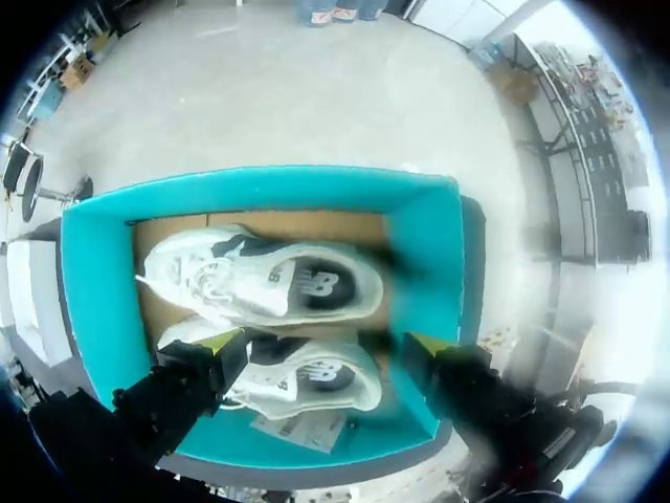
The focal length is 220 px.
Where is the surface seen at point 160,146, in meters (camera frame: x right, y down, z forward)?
(-0.272, -0.173, 0.251)

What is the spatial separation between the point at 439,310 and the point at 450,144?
33.1 cm

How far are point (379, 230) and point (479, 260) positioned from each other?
0.737ft

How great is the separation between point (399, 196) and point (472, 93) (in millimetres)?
489

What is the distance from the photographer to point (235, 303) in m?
0.188

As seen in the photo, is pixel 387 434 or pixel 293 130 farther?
pixel 293 130

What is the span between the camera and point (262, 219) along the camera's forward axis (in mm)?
278

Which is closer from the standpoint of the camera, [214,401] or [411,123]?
[214,401]

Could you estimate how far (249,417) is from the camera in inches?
8.66

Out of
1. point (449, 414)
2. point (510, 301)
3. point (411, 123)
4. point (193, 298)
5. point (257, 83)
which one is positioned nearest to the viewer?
point (449, 414)

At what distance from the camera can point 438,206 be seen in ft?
0.623

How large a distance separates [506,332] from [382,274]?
1870mm

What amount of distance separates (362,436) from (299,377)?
11.1cm

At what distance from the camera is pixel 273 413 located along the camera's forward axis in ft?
0.614

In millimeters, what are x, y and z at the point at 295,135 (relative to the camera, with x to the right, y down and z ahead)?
(-48, -171, 290)

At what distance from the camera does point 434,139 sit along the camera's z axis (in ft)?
1.095

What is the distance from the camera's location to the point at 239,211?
261 mm

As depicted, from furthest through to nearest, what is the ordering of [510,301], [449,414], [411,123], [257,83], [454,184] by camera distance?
1. [510,301]
2. [411,123]
3. [257,83]
4. [454,184]
5. [449,414]

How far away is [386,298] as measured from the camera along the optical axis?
12.13 inches

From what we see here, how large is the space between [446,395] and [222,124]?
0.386 m

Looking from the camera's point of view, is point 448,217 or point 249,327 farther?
point 249,327

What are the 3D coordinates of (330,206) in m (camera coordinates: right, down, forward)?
(0.002, -0.055, 0.263)

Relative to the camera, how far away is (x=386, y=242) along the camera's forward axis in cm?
30.6
